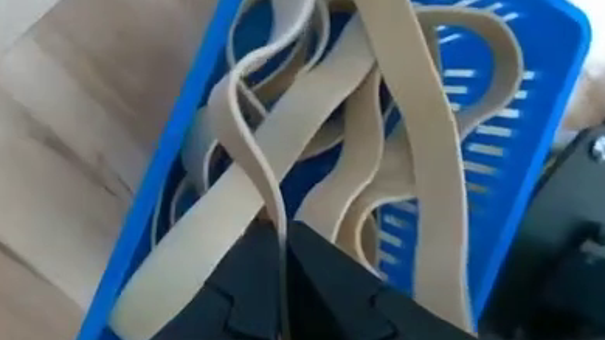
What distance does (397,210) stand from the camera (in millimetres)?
193

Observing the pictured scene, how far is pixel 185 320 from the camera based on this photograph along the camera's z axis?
6.3cm

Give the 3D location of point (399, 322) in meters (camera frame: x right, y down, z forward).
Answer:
(0.012, 0.019, 0.066)

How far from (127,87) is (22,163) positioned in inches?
1.70

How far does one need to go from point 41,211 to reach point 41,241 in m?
0.01

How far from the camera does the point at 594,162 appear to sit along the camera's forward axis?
22.6 cm

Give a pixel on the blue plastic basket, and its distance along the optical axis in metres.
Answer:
(540, 14), 0.165 metres

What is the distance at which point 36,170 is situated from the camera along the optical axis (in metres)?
0.16

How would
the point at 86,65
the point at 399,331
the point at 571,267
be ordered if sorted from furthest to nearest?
the point at 571,267, the point at 86,65, the point at 399,331

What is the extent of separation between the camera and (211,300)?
0.224 feet

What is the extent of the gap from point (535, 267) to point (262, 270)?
0.551ft

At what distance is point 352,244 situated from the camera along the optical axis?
0.528ft

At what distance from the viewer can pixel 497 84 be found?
0.581 feet

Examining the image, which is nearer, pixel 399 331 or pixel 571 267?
pixel 399 331

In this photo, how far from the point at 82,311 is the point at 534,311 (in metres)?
0.17

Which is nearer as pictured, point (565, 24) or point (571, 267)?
point (565, 24)

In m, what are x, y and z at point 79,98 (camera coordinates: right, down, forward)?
(-0.075, -0.024, 0.161)

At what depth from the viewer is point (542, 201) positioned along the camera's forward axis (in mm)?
218
